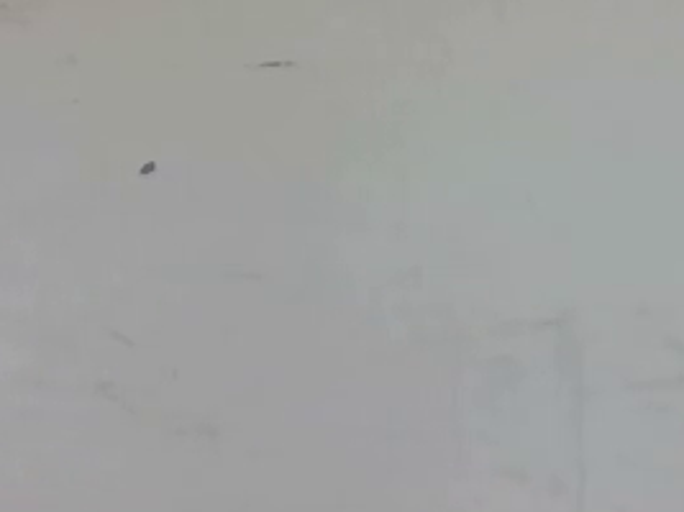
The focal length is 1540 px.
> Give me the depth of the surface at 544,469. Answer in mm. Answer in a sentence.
That's 287 millimetres.
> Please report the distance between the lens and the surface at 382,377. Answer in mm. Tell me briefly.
306 millimetres.
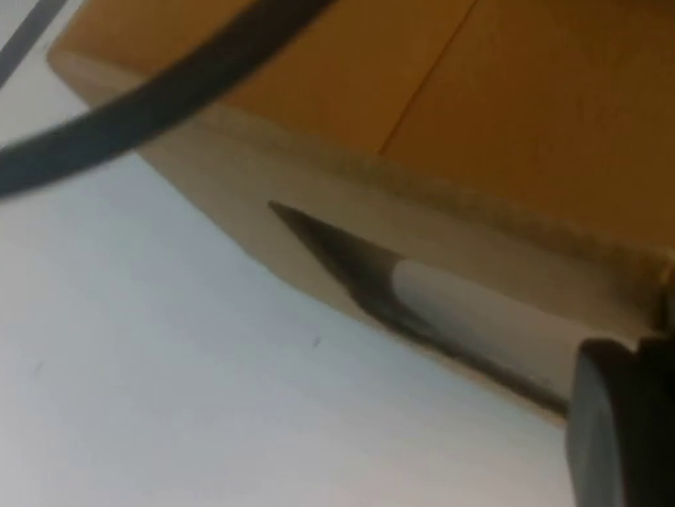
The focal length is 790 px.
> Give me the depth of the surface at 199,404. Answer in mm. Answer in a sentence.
That's 435 millimetres.
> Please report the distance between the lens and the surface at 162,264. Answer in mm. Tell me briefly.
497 millimetres.
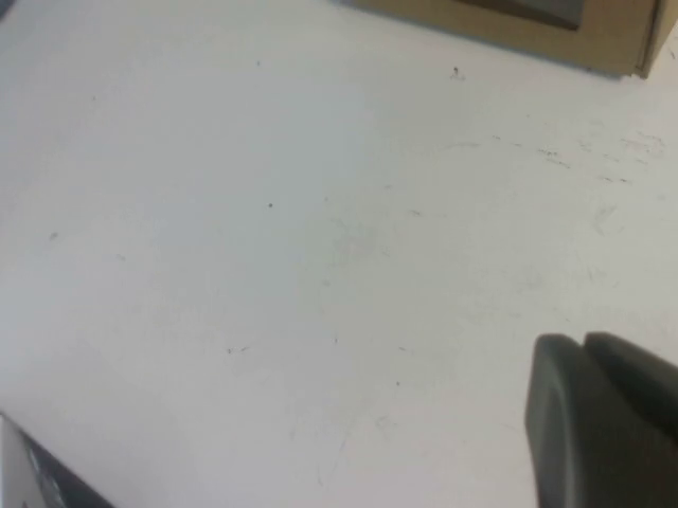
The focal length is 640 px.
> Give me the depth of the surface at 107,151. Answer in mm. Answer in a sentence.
That's 595 millimetres.
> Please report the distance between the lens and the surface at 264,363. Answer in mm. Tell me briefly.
456 millimetres.
